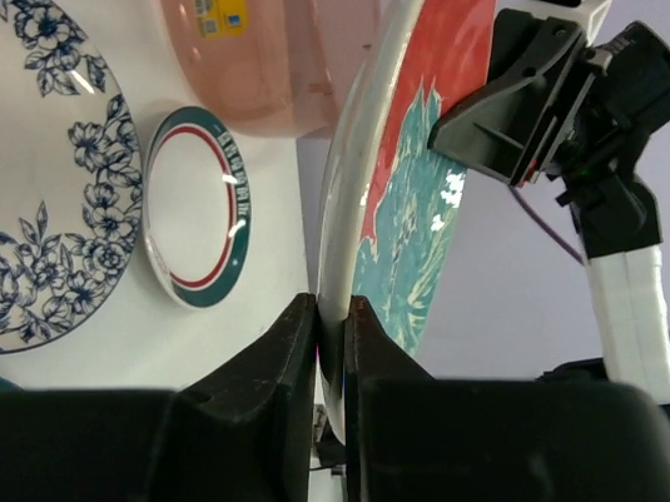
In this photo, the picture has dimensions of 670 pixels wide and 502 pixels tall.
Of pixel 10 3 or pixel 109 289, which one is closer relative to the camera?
pixel 10 3

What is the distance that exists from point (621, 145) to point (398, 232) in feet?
0.737

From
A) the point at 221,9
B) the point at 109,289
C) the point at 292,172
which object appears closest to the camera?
the point at 109,289

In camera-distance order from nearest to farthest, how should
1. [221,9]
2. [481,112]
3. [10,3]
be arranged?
1. [481,112]
2. [10,3]
3. [221,9]

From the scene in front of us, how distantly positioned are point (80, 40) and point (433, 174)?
25.4 cm

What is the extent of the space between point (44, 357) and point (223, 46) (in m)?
0.288

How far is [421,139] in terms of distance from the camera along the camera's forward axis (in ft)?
0.782

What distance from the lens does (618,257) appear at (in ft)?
1.254

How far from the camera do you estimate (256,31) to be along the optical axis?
415 millimetres

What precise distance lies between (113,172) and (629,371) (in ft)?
1.535

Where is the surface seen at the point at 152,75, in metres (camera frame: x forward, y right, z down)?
(0.432, -0.161, -0.154)

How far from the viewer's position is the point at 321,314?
13.3 centimetres

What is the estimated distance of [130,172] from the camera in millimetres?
383

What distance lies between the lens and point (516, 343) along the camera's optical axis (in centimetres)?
84.7

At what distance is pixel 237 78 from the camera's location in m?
0.467

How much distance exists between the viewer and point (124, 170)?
1.245 ft

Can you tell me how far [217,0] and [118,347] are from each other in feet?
0.967

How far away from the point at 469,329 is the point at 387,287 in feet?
2.244

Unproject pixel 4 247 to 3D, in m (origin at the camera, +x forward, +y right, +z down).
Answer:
(0.293, -0.196, -0.002)

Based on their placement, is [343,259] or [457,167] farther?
[457,167]

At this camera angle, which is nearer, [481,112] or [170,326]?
[481,112]

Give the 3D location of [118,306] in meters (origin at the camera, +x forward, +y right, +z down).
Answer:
(0.391, -0.171, 0.044)

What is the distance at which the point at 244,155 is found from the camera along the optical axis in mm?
609
